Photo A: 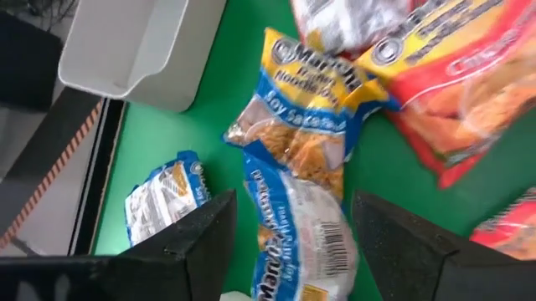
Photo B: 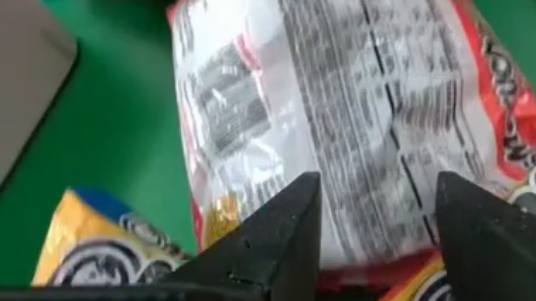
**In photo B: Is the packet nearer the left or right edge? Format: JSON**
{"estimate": "right"}

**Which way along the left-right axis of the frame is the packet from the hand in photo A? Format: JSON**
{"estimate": "right"}

